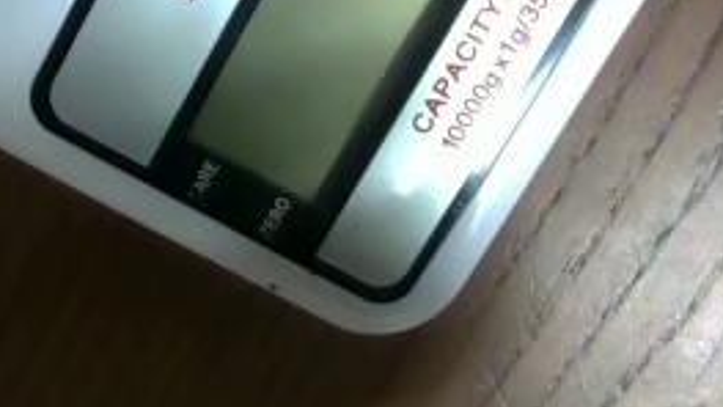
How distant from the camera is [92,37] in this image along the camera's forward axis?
0.365 ft

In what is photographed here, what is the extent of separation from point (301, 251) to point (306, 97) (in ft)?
0.068

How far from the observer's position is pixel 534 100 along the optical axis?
0.121 m

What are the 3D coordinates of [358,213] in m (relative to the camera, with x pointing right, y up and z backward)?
(-0.001, -0.001, -0.121)

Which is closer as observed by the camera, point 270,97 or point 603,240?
point 270,97

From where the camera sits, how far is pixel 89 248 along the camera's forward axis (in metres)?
0.138

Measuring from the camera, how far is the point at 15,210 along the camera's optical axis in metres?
0.136

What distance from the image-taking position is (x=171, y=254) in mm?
139

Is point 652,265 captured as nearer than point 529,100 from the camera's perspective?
No

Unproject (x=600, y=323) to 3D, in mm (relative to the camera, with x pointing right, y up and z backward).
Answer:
(37, -19, -143)

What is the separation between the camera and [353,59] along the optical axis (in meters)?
0.117

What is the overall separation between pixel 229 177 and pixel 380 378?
45 millimetres

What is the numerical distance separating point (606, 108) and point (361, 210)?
4.3 cm

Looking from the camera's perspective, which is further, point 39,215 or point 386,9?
point 39,215

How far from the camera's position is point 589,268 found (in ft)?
0.464

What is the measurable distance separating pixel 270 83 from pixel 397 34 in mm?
18

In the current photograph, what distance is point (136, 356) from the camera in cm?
14.1

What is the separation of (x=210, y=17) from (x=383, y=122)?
0.086 ft

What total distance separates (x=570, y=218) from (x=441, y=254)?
27 mm

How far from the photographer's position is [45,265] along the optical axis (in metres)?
0.138

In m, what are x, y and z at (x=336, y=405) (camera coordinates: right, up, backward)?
(-0.004, -0.033, -0.144)
